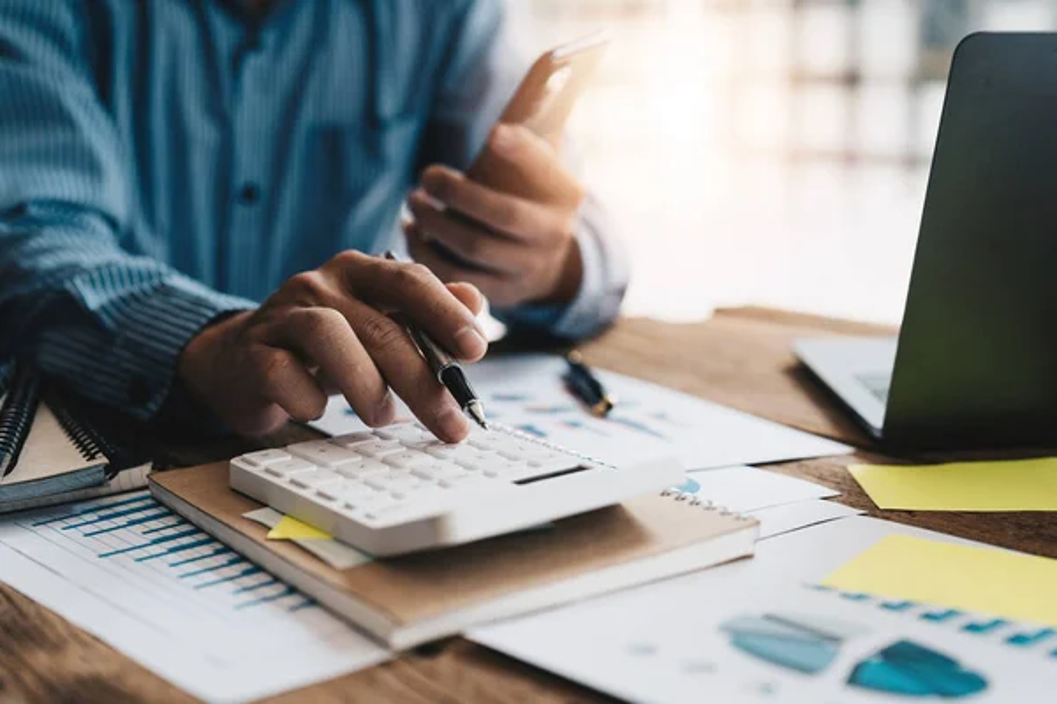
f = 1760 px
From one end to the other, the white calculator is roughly 6.1 in.
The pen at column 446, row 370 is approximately 0.4 in in width.
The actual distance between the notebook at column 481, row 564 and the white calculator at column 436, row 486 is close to 1.6 in.
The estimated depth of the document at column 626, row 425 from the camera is 32.3 in.
